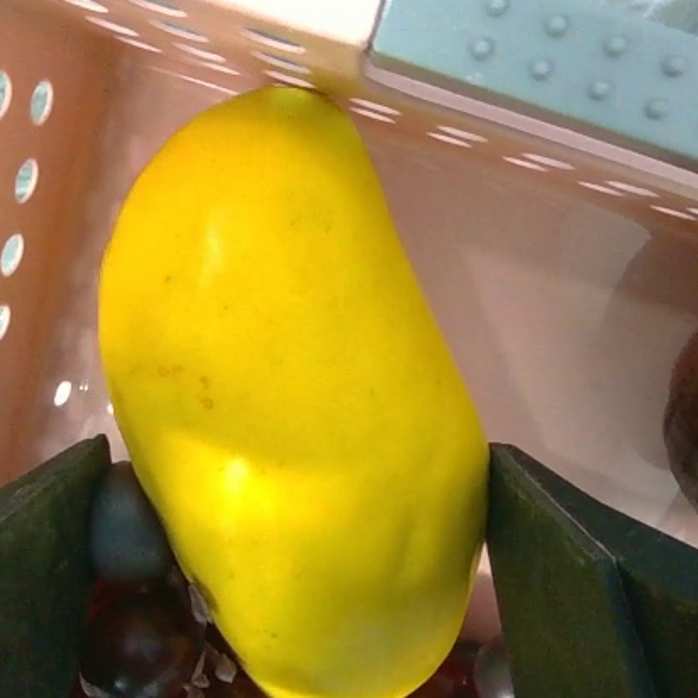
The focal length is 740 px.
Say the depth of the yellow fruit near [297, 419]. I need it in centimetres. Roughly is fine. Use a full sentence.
The distance between the lens and the yellow fruit near [297, 419] is 11 centimetres.

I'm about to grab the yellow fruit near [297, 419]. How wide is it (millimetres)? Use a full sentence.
The width across the yellow fruit near [297, 419] works out to 57 millimetres.

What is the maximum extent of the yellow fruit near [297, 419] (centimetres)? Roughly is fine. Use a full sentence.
Measured along its longest side, the yellow fruit near [297, 419] is about 11 centimetres.

